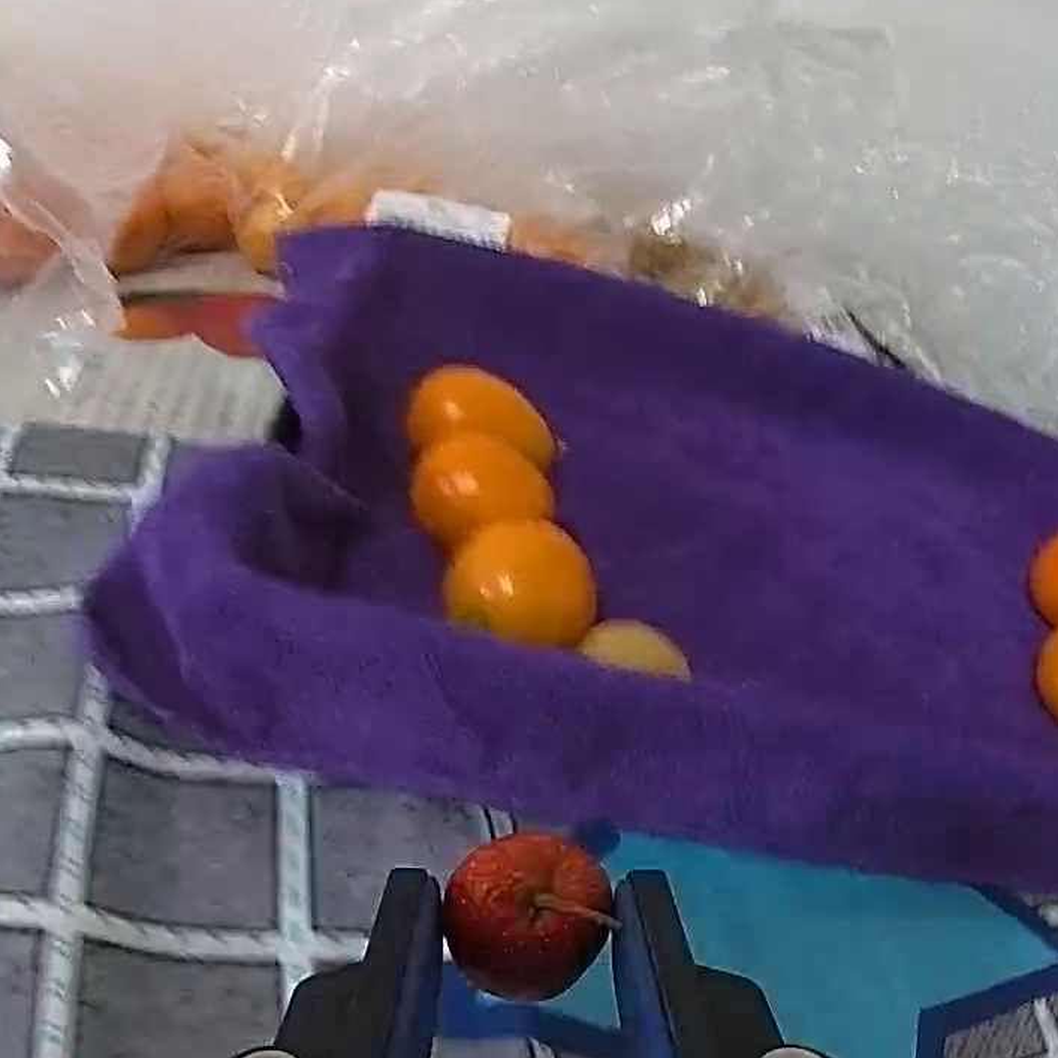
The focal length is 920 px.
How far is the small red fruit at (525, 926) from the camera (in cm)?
12.7
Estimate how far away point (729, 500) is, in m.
0.284
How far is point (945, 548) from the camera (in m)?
0.303
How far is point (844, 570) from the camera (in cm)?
27.5
